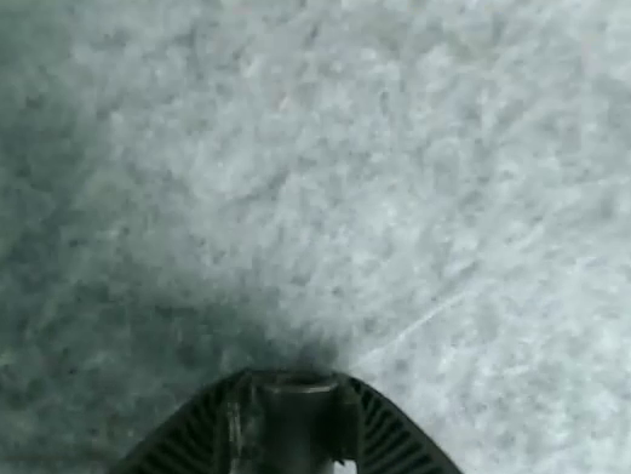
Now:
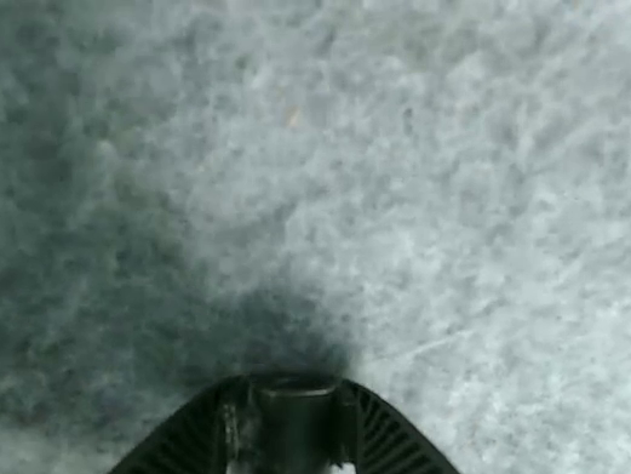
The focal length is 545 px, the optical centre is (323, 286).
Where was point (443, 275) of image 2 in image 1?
[423, 241]
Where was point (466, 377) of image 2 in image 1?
[454, 343]
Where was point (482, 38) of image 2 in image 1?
[447, 32]
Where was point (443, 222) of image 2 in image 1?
[420, 191]
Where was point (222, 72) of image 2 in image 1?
[220, 63]
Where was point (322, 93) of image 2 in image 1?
[308, 81]
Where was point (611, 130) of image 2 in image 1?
[564, 108]
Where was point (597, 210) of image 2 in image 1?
[556, 177]
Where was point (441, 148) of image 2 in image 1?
[414, 126]
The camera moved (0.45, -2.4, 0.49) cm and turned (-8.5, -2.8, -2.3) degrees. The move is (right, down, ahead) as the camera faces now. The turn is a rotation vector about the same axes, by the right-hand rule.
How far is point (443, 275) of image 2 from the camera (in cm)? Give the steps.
In image 1: (423, 241)
Lens distortion: small
With the camera's turn undone = (423, 241) rotated by (8.5, 2.8, 2.3) degrees = (457, 162)
Disparity in y = 162 - 275 = -113 px
Pixels from centre = 162 - 286 = -124 px
Depth = (focal length * move down - pixels from centre * move ahead) / disparity = (545 * (-2.4) - (-124) * 0.49) / (-113) = (-1308 - (-60.76)) / (-113) = -1247.24 / (-113) = 11.0 cm
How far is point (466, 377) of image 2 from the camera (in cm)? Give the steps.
In image 1: (454, 343)
Lens distortion: small
With the camera's turn undone = (454, 343) rotated by (8.5, 2.8, 2.3) degrees = (481, 268)
Disparity in y = 268 - 377 = -109 px
Pixels from centre = 268 - 286 = -18 px
Depth = (focal length * move down - pixels from centre * move ahead) / disparity = (545 * (-2.4) - (-18) * 0.49) / (-109) = (-1308 - (-8.82)) / (-109) = -1299.18 / (-109) = 11.9 cm
